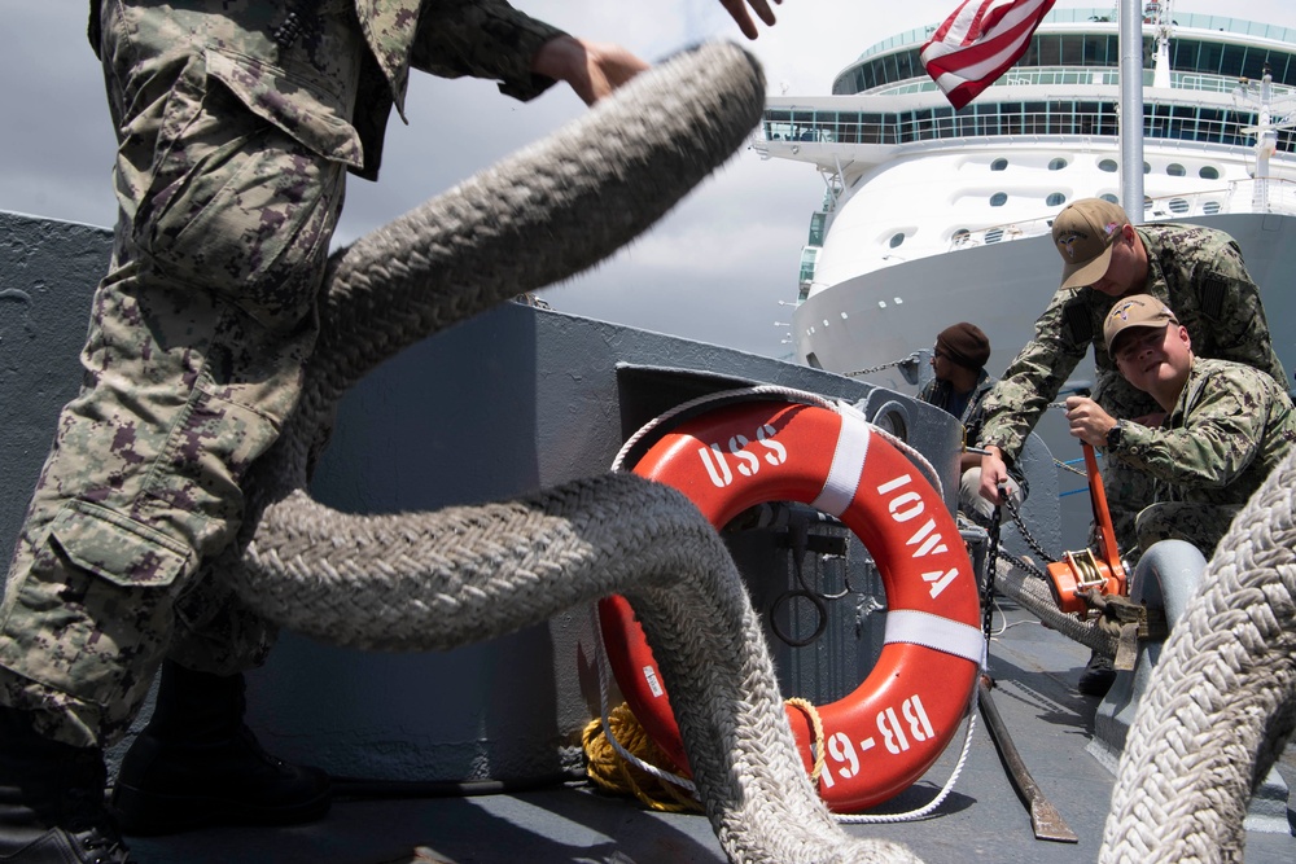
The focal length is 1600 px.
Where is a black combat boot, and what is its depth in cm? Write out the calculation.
Location: (209, 764)
Edges: (136, 741), (328, 803)
Span in the image = √((328 - 136)² + (803 - 741)²) = 202 px
Real span ≈ 30.1 cm
Distance from the camera = focal length · real span / span in the image = 1600 · 30.1 / 202 = 238.4 cm
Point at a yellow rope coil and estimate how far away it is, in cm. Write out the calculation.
Location: (653, 757)
Edges: (586, 764), (822, 746)
Span in the image = √((822 - 586)² + (764 - 746)²) = 237 px
Real span ≈ 41.8 cm
Distance from the camera = focal length · real span / span in the image = 1600 · 41.8 / 237 = 282.2 cm
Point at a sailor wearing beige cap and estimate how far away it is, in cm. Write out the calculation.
Location: (1081, 320)
Edges: (983, 494), (1213, 229)
Span in the image = √((1213 - 983)² + (494 - 229)²) = 351 px
Real span ≈ 87.8 cm
Distance from the camera = focal length · real span / span in the image = 1600 · 87.8 / 351 = 400.2 cm
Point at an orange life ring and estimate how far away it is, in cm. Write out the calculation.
Location: (898, 549)
Edges: (735, 406), (925, 771)
Span in the image = √((925 - 735)² + (771 - 406)²) = 411 px
Real span ≈ 75.6 cm
Distance from the camera = focal length · real span / span in the image = 1600 · 75.6 / 411 = 294.3 cm
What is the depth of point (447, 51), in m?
2.236
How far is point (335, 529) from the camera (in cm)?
199.6
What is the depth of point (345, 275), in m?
2.070
